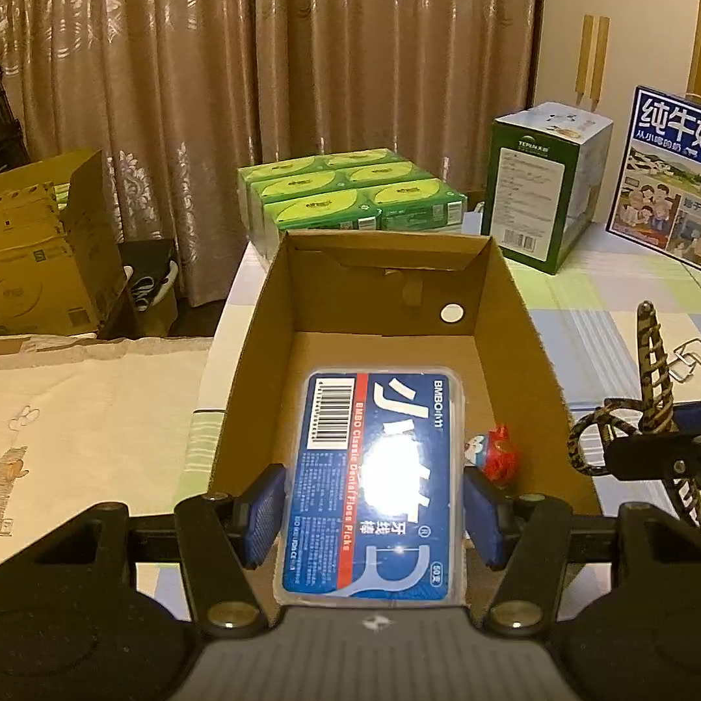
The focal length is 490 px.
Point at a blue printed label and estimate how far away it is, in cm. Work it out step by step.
Pixel: (368, 519)
Opposite edges: (294, 482), (451, 487)
Span in the image = sqrt((451 - 294)**2 + (487 - 482)**2) = 157 px
Real span ~ 4.7 cm
Depth = focal length * real span / span in the image = 490 * 4.7 / 157 = 14.7 cm
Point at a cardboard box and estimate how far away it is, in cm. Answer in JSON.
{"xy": [549, 153], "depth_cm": 57.0}
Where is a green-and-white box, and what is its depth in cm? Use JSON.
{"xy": [411, 205], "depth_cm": 60.8}
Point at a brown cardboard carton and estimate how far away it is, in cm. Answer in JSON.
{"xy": [343, 296], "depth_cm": 51.7}
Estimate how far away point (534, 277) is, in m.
0.665
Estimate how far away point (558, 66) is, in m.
1.139
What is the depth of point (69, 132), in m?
1.332
